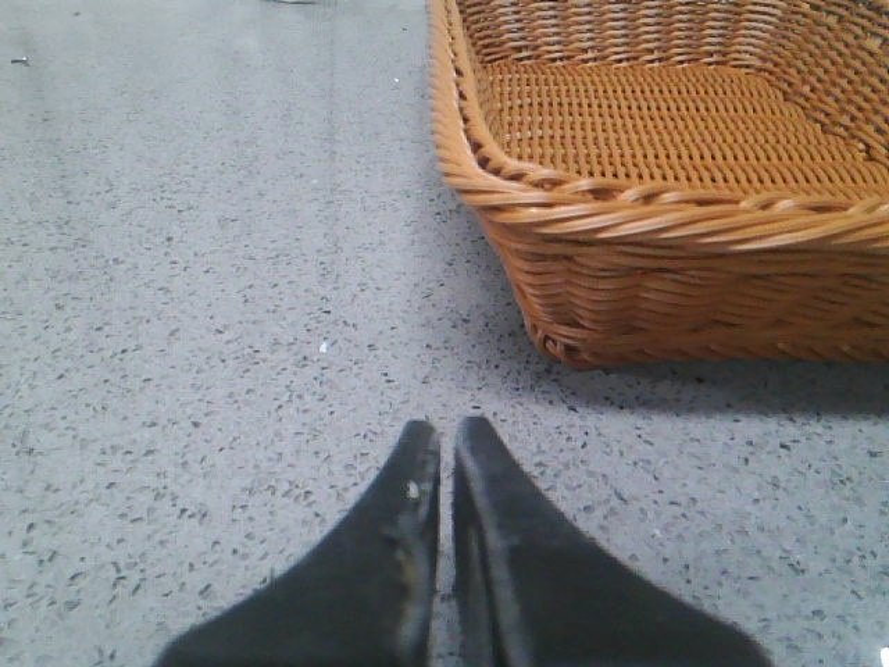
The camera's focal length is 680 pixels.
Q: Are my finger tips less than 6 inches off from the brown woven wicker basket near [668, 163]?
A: no
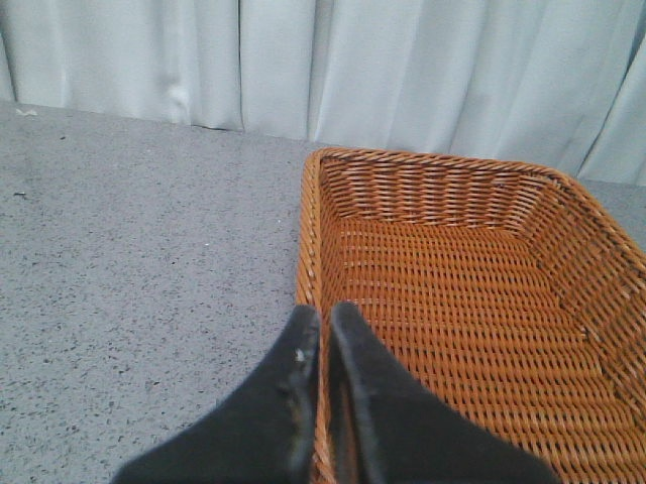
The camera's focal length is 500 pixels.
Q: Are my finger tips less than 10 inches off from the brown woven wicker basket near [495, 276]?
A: no
